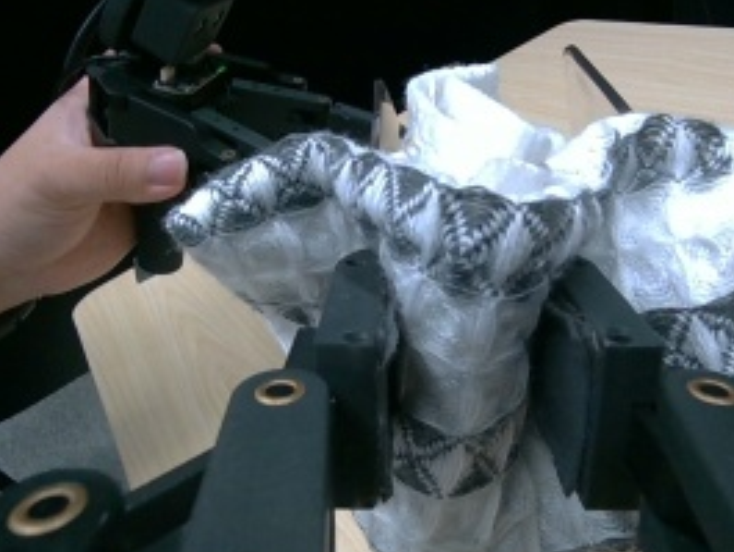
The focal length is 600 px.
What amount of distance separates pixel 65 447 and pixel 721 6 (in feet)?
6.15

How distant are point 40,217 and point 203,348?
0.15 meters

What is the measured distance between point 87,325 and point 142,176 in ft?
0.86

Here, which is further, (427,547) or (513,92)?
(513,92)

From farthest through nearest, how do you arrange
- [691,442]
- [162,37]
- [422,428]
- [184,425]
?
[184,425], [162,37], [422,428], [691,442]

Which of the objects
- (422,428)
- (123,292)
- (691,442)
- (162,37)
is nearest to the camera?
(691,442)

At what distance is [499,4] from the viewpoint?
144.2 cm

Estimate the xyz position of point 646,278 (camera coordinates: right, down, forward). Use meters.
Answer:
(0.045, 0.000, 0.094)

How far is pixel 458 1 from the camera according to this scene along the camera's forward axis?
137.0 centimetres

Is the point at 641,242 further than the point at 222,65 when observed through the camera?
No

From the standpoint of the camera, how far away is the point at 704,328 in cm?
9.0

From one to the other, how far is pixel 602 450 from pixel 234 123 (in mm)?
227

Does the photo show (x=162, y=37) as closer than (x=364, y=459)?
No

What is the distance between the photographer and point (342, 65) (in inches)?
49.65

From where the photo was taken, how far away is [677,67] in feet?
1.62

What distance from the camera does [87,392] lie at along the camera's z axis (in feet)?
4.84

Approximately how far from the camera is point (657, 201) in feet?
0.31

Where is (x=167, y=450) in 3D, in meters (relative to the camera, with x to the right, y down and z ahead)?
(-0.106, 0.094, 0.334)

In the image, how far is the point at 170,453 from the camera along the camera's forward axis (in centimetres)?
33.2

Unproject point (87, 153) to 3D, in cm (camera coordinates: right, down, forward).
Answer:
(-11.4, -5.0, 25.2)

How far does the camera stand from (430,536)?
0.288 feet

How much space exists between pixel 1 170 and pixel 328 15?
106.0cm

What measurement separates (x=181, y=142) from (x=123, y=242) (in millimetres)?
79
